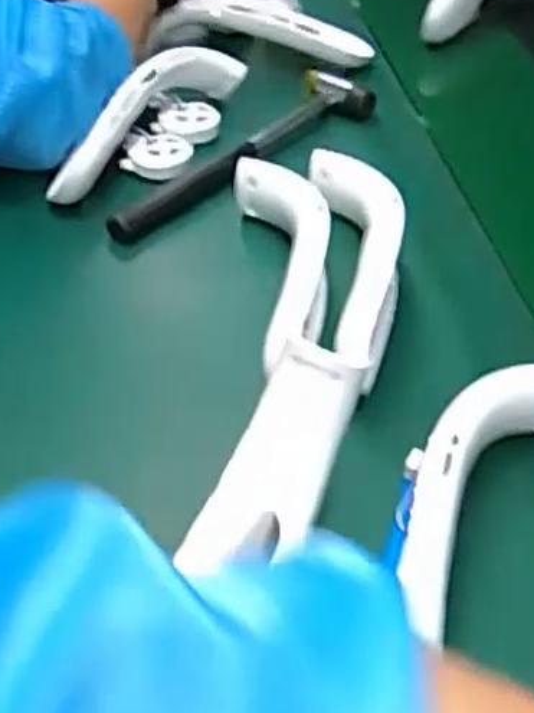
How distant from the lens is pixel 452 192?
636mm

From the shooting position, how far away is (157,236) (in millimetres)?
622

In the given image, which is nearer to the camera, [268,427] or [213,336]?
[268,427]

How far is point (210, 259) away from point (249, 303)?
1.51 inches

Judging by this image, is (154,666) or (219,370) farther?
(219,370)

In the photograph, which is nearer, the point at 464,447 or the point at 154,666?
the point at 154,666

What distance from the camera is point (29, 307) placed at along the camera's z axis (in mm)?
639

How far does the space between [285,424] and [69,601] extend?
0.250 m

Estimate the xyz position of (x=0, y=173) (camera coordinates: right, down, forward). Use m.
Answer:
(-0.190, -0.130, 0.662)

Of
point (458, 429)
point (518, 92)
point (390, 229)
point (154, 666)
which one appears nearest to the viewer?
point (154, 666)

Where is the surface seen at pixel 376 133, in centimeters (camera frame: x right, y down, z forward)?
(8.4, -17.1, 71.7)

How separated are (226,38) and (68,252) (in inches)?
11.24

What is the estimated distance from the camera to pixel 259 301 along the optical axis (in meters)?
0.616

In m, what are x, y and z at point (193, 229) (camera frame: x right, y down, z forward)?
(-0.049, -0.085, 0.626)

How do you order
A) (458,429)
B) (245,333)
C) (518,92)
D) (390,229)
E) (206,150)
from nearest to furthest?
(458,429) < (390,229) < (245,333) < (206,150) < (518,92)

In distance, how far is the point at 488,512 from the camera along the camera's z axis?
1.611 feet

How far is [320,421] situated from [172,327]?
0.216m

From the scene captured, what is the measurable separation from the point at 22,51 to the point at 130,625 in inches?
19.63

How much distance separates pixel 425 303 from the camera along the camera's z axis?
0.597 metres

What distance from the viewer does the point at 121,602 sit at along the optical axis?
0.672 feet

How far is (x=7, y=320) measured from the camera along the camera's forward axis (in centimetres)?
64.4

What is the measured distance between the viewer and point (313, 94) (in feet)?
2.410

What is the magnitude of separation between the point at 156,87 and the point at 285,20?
15.3 centimetres
